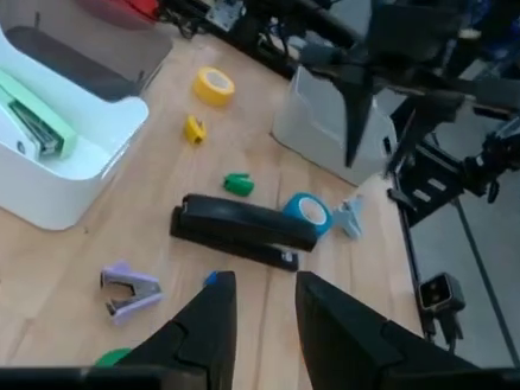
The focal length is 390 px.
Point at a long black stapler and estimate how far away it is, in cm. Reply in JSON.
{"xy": [238, 227], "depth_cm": 38.8}
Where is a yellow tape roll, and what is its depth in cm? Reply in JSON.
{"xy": [214, 84], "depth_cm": 58.0}
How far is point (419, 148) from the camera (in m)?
0.821
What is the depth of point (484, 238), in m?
2.857
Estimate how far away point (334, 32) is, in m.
1.002
